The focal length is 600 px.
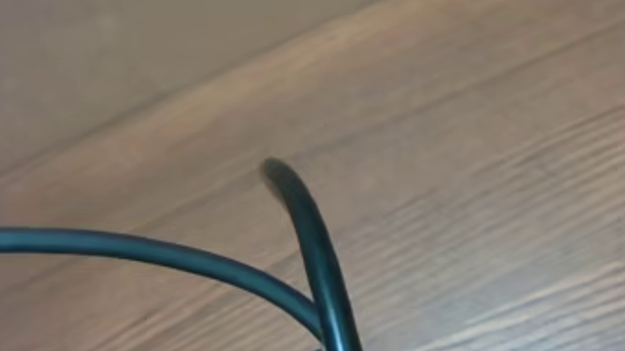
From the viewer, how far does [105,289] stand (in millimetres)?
576

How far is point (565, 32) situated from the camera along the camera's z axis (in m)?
0.538

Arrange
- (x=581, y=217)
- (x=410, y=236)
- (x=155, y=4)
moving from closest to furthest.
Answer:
1. (x=581, y=217)
2. (x=410, y=236)
3. (x=155, y=4)

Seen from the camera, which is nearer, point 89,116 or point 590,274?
point 590,274

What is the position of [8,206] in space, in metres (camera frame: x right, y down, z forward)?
(-0.332, 0.034, 0.694)

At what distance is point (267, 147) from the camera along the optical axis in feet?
1.961

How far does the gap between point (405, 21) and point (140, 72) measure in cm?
29.3

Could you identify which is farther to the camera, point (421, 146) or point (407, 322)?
point (421, 146)

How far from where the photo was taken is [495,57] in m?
0.552

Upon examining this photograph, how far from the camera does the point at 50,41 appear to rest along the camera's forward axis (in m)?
0.622

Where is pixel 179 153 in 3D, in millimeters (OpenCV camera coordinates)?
(-137, -23, 641)

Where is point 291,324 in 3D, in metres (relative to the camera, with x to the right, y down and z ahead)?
(-0.015, 0.119, 0.482)

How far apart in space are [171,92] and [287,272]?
0.966 ft

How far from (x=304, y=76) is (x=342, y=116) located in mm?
81

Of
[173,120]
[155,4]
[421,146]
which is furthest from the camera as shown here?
[173,120]

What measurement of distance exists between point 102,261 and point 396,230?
29.2 centimetres

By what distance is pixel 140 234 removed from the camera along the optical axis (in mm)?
598

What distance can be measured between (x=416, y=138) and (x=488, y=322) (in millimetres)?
183

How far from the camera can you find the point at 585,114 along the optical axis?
1.584ft

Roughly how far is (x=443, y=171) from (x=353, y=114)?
11.8 centimetres

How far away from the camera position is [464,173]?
0.496 m

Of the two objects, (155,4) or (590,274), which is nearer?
(590,274)

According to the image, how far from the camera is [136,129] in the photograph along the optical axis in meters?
0.687
